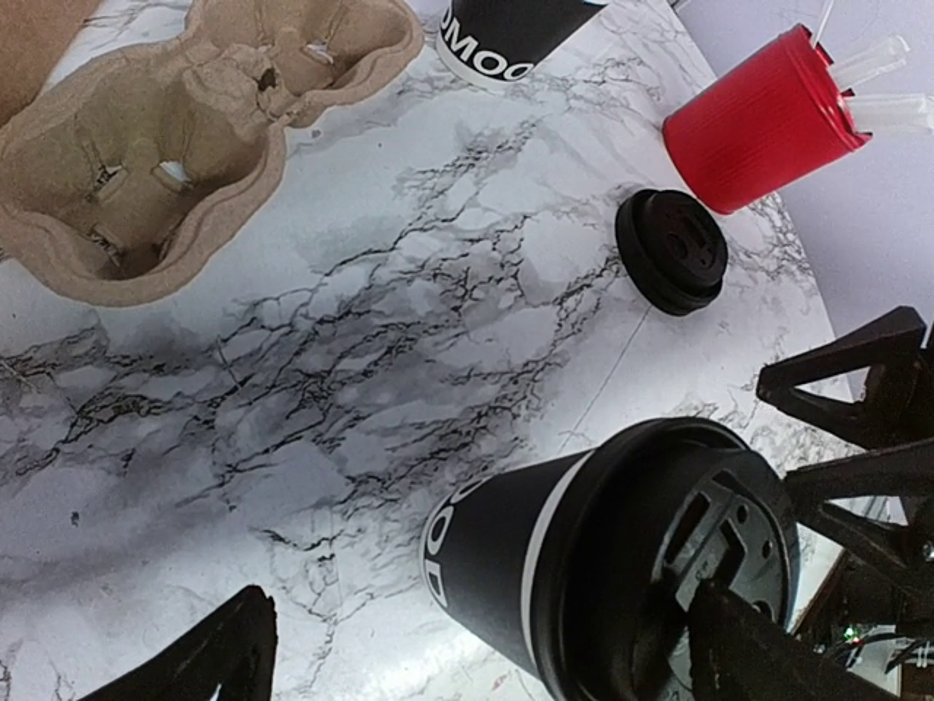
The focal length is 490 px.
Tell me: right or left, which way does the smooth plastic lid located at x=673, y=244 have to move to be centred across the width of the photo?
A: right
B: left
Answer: B
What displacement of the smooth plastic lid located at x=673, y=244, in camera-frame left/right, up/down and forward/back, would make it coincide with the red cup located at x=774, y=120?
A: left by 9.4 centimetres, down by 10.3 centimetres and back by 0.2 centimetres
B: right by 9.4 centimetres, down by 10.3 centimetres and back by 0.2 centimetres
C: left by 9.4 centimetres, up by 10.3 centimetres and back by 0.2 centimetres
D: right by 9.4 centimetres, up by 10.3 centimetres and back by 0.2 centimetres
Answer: D
